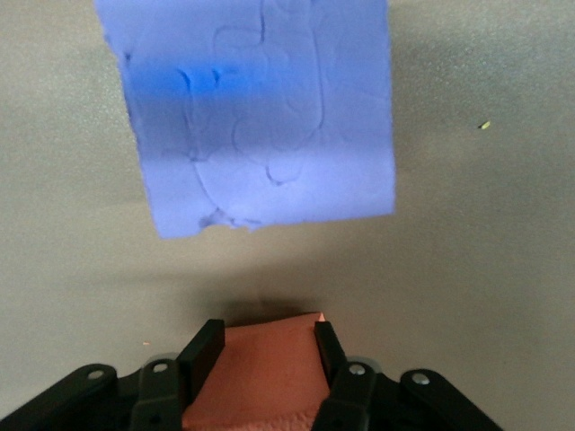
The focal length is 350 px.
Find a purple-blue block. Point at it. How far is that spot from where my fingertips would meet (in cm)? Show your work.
Where the fingertips would meet: at (268, 350), depth: about 16.4 cm
Purple-blue block: at (258, 99), depth: about 7.8 cm
Ahead = object depth - fingertip depth = 7.8 - 16.4 = -8.6 cm
Right of the fingertips: about 0.3 cm
Down from the fingertips: about -8.9 cm
Straight-line distance = sqrt(ahead^2 + right^2 + down^2) = sqrt((-8.6)^2 + 0.3^2 + (-8.9)^2) = 12.4 cm
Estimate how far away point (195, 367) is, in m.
0.125
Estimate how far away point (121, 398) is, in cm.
10.6
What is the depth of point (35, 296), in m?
0.164
